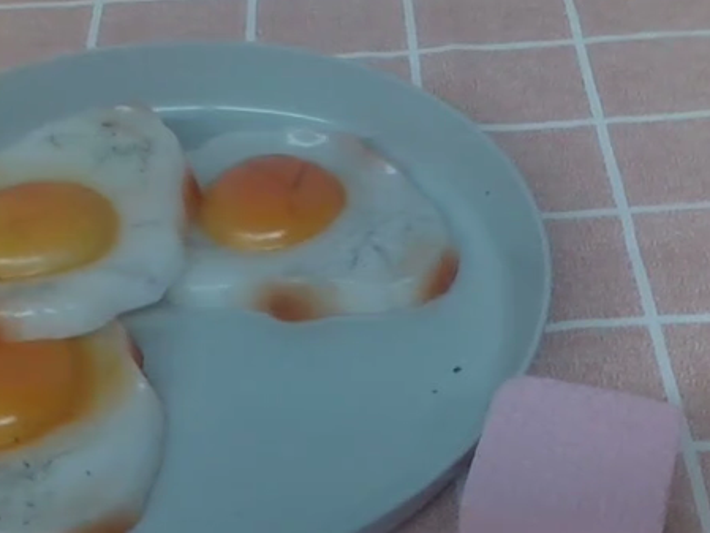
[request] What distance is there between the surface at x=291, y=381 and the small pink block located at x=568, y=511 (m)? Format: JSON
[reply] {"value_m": 0.088}
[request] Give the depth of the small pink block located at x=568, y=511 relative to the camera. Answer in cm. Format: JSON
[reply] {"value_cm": 24.7}
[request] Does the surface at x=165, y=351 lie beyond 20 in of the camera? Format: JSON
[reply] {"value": false}
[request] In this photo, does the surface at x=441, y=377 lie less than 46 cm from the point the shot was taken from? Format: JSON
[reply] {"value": true}
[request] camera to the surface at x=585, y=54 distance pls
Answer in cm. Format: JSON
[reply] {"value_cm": 41.7}
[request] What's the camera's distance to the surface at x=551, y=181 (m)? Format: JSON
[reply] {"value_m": 0.373}
